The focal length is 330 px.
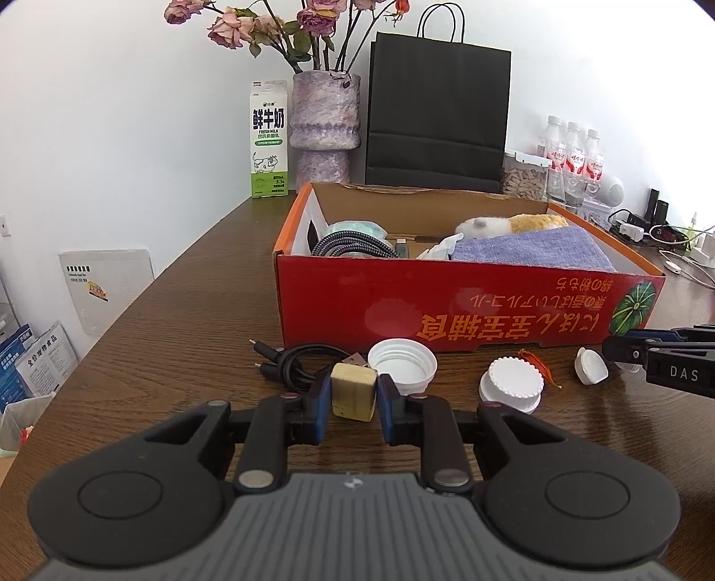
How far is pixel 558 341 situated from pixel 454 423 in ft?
0.64

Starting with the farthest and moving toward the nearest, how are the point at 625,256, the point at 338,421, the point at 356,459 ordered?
the point at 625,256
the point at 338,421
the point at 356,459

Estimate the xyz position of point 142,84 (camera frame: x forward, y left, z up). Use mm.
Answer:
(556, 510, 517)

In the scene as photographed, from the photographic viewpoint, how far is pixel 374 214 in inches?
15.77

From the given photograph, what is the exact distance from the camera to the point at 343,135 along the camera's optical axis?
1.776 feet

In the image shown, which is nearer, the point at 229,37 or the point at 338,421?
the point at 338,421

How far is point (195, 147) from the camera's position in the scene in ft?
2.13

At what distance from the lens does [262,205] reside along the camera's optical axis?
22.05 inches

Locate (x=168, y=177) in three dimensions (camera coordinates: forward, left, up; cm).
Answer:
(68.3, 45.2, 29.5)

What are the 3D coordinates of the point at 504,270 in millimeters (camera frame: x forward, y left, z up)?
(188, -91, 18)

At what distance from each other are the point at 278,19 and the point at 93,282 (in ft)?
3.02

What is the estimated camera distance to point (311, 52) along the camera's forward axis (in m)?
0.47

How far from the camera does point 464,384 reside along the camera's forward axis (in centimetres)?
20.0

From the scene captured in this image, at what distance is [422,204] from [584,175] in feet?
1.72

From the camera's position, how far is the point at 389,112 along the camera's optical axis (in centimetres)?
52.1

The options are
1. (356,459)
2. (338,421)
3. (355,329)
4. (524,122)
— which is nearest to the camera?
(356,459)

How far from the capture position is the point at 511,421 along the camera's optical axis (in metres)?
0.08

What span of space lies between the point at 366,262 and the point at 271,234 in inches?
11.11

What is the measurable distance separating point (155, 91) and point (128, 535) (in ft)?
2.85

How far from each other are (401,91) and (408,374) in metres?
0.52

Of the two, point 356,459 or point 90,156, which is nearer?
point 356,459

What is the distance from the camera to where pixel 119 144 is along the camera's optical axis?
2.065 feet

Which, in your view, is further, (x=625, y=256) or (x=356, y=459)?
(x=625, y=256)
